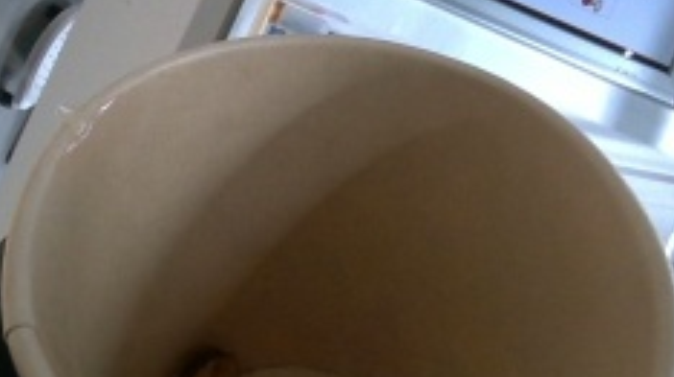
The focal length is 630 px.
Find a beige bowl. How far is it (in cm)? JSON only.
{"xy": [315, 208], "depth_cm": 12.4}
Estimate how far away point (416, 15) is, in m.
1.443
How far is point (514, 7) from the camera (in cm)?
142.8
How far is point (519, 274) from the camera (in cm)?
9.3
